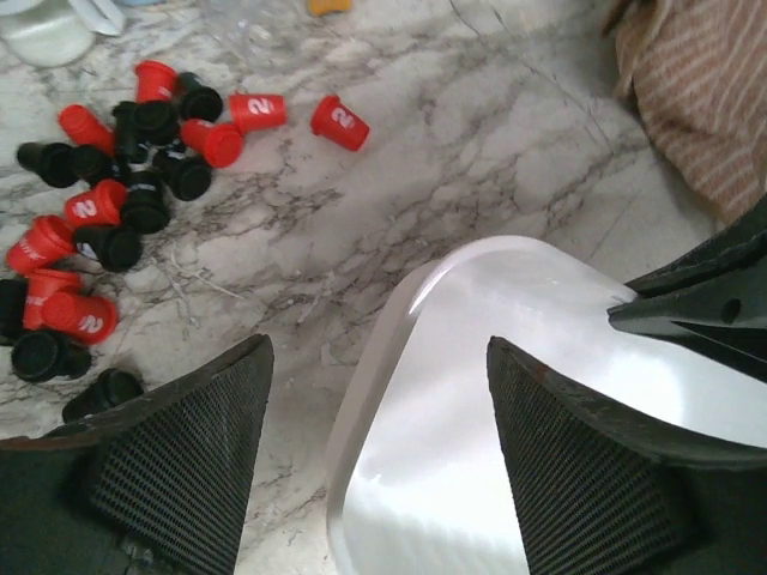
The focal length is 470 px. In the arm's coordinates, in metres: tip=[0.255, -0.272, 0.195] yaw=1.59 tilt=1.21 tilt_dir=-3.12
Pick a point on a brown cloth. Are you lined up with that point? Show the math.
Brown cloth: pixel (690, 54)
Where the gripper would land if lowered straight down: (375, 403)
Gap right in the picture: about 0.236 m
Gap up in the picture: about 0.244 m
Picture right, in the arm's axes = (cos(yaw), sin(yaw)) = (cos(1.59), sin(1.59)) = (-0.019, 1.000)
Picture up, in the arm's axes = (-sin(yaw), cos(yaw)) = (-1.000, -0.019)
Move = gap right * picture right + gap up * picture up = 0.236 * (-0.019, 1.000) + 0.244 * (-1.000, -0.019) = (-0.248, 0.231) m
New position = tip + move = (0.255, -0.272) + (-0.248, 0.231) = (0.007, -0.041) m
Length of the move = sqrt((-0.248)^2 + 0.231^2) = 0.339 m
Lined up (within 0.02 m)? 0.339 >= 0.02, so no
